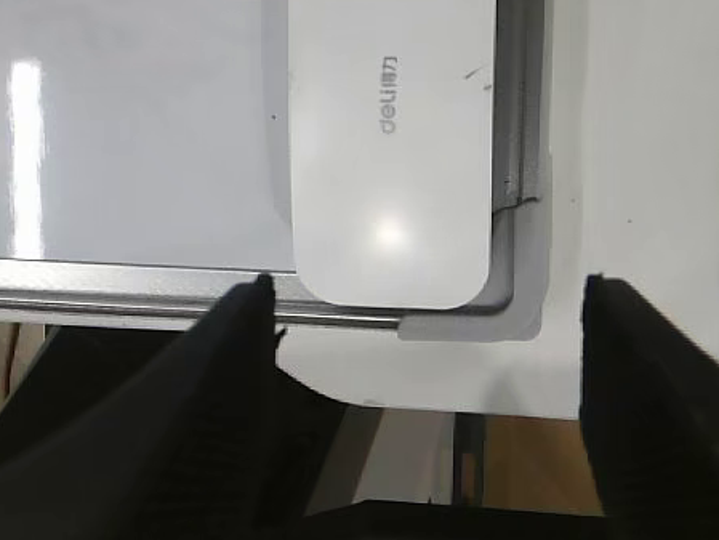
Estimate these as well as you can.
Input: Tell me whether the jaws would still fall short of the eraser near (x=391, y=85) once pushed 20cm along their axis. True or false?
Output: false
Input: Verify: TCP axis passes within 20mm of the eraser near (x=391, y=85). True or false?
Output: true
